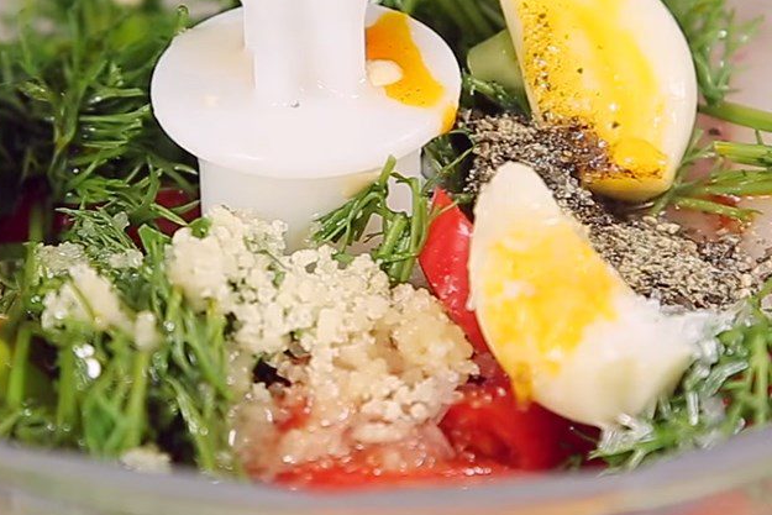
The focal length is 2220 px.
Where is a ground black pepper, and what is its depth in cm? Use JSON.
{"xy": [614, 225], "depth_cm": 29.1}
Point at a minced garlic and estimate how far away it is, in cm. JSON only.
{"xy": [321, 341], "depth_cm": 26.8}
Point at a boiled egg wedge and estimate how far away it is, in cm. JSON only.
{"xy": [600, 61], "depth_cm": 29.6}
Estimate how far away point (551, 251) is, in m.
0.27
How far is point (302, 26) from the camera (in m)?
0.29
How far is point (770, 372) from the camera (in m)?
0.27
